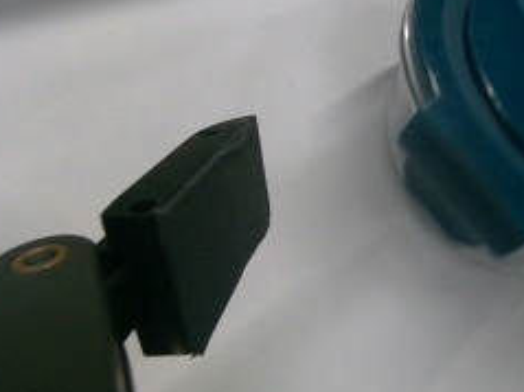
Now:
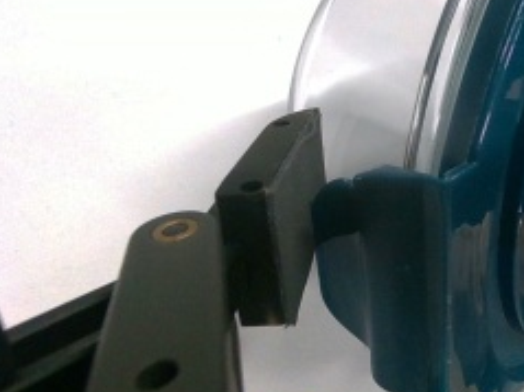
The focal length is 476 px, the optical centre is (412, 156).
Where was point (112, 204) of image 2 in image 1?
[313, 221]
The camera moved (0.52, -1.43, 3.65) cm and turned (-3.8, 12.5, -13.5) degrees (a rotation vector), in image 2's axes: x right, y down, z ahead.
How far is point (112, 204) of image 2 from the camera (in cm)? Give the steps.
In image 1: (313, 221)
Lens distortion: small
With the camera's turn undone = (313, 221) rotated by (3.8, -12.5, 13.5) degrees = (189, 154)
Disparity in x = 189 - 112 = 77 px
Pixels from centre = 189 - 412 = -223 px
Depth = (focal length * move right - pixels from centre * move ahead) / disparity = (476 * 0.52 - (-223) * 3.65) / 77 = (247.52 - (-813.95)) / 77 = 1061.47 / 77 = 13.8 cm
